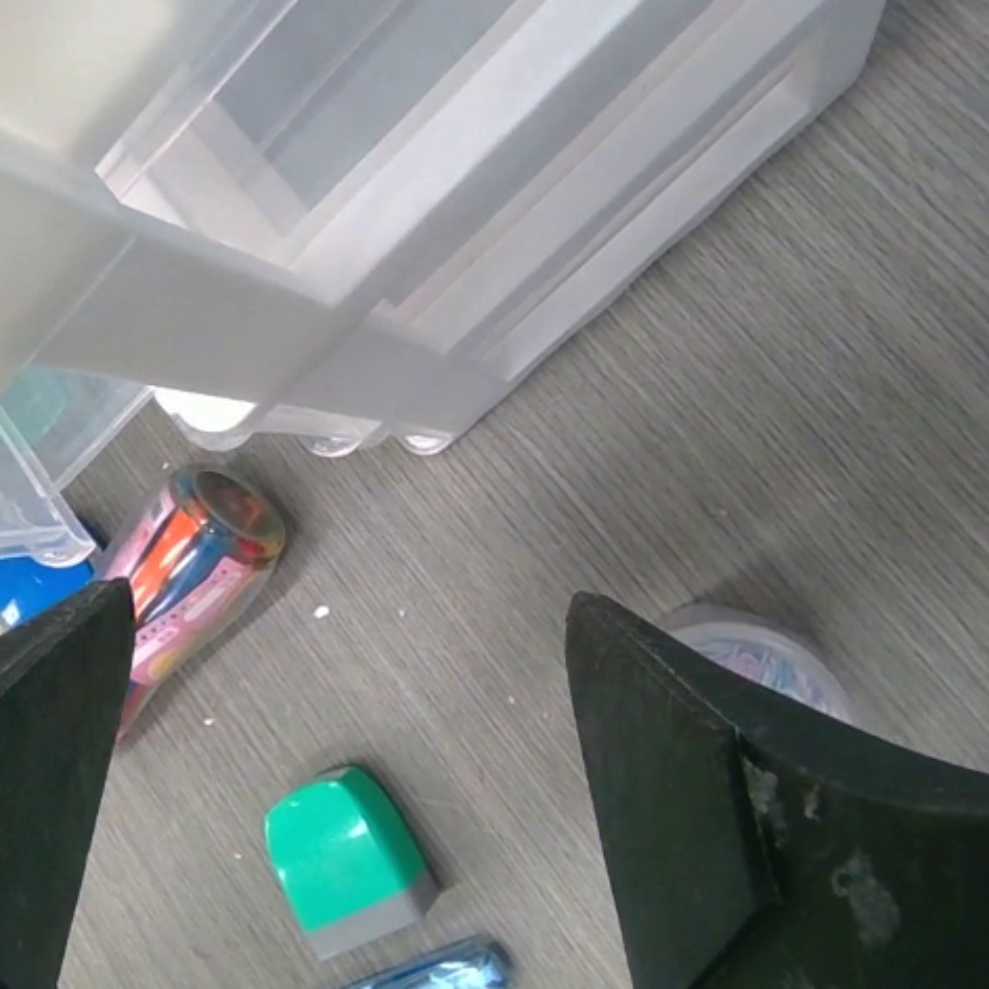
Query: i wonder if the green eraser at <346, 860> is wider than 0.8 in
Result: yep
